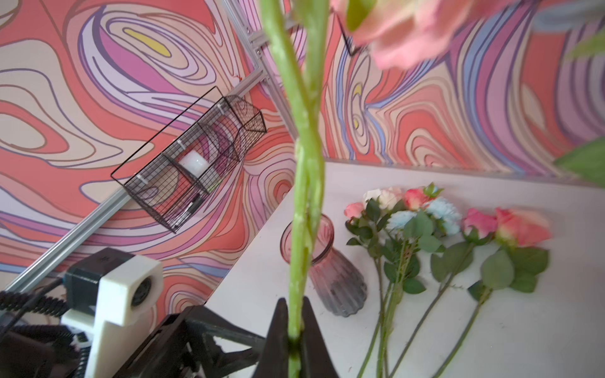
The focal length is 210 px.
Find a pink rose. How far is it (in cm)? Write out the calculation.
Pixel: (524, 230)
Endpoints: (522, 246), (524, 210)
Apparent size = sqrt((524 - 522)^2 + (246 - 210)^2) = 36 px
Real size ≈ 5.9 cm
Depth = focal length * real size / apparent size = 210 * 5.9 / 36 = 34.4 cm
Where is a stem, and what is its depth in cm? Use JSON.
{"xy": [488, 290], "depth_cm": 36.0}
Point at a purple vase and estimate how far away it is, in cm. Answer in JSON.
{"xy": [339, 284], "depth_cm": 38.6}
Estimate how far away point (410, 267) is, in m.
0.433
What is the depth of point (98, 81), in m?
0.483
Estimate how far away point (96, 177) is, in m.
0.503
